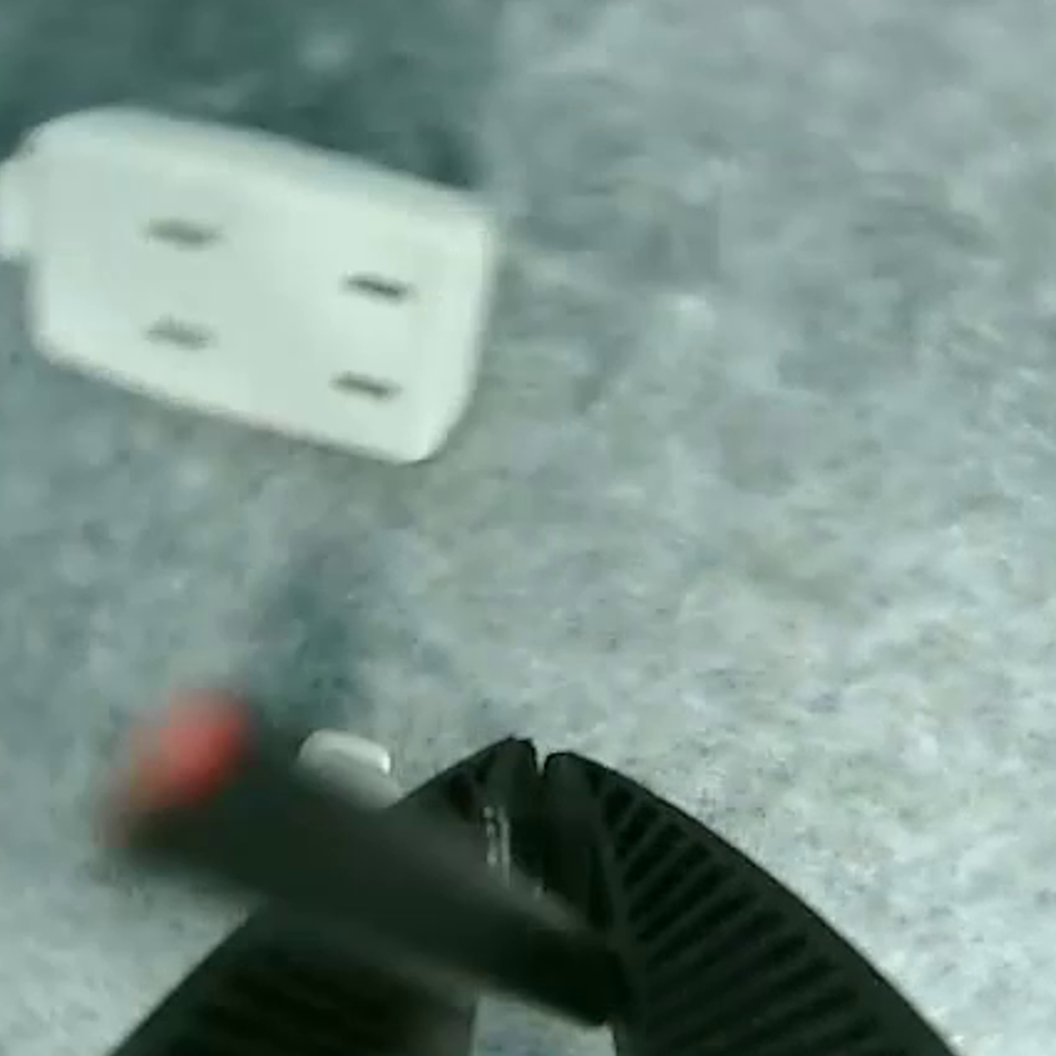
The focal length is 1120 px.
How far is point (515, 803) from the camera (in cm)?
11.5
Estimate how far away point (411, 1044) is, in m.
0.088
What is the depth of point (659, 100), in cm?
12.9
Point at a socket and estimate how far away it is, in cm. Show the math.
Location: (247, 284)
Edges: (196, 407), (272, 135)
Apparent size = √((272 − 196)² + (407 − 135)²) = 282 px
Actual size ≈ 3.3 cm
Depth = focal length × actual size ÷ apparent size = 1120 × 3.3 ÷ 282 = 13.1 cm
